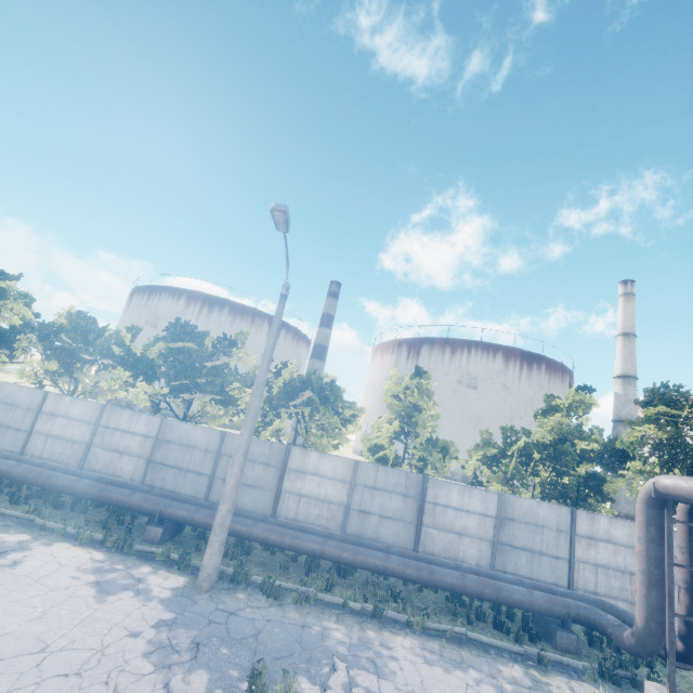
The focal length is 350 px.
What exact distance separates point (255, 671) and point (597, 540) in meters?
13.3

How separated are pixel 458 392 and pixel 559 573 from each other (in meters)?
65.3

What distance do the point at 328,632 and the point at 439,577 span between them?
3935 mm

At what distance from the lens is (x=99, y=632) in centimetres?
679

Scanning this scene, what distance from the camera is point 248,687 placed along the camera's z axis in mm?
5938

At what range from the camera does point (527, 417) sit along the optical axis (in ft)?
245

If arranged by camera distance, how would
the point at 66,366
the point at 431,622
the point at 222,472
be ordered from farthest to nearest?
the point at 66,366, the point at 222,472, the point at 431,622

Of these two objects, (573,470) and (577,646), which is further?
(573,470)

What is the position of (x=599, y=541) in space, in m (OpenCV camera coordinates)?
(9.71, 7.50, 13.30)

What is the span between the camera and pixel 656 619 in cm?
848

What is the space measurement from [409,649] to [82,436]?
15.3m

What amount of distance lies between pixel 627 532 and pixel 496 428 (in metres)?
64.1

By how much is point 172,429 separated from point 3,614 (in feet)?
28.0

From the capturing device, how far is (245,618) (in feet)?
27.2

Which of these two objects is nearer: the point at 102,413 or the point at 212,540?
the point at 212,540

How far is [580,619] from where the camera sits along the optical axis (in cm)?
1016

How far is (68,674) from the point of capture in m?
5.71

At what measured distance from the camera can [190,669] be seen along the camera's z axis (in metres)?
6.27

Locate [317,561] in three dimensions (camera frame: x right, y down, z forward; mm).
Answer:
(-1062, 7957, 12828)

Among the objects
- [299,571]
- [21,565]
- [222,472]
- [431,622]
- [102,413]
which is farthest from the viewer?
[102,413]

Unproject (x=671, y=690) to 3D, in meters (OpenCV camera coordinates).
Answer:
(7.43, 7.85, 7.91)

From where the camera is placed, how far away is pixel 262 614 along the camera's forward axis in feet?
28.3

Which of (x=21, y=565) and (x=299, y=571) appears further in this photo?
(x=299, y=571)
